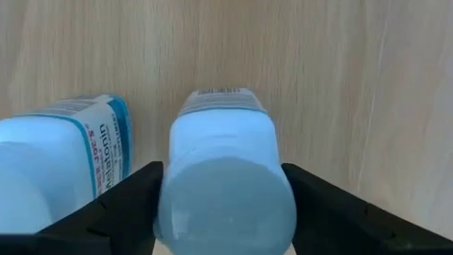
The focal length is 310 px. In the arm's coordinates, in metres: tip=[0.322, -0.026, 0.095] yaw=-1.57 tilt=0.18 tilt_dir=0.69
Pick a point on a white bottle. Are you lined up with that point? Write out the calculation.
White bottle: at (225, 170)
Going straight down, the gripper lands at: (222, 178)
Error right in the picture ≈ 0.002 m
Error up in the picture ≈ 0.013 m
Picture right, in the arm's axes = (cos(yaw), sin(yaw)) = (cos(-1.57), sin(-1.57)) = (0.001, -1.000)
Picture up, in the arm's axes = (-sin(yaw), cos(yaw)) = (1.000, 0.001)
Move = error right × picture right + error up × picture up = 0.002 × (0.001, -1.000) + 0.013 × (1.000, 0.001) = (0.013, -0.002) m
New position = tip + move = (0.322, -0.026) + (0.013, -0.002) = (0.335, -0.028) m
Length of the move = √(0.013² + (-0.002)²) = 0.013 m
Lined up (within 0.02 m)? 0.013 < 0.02, so yes
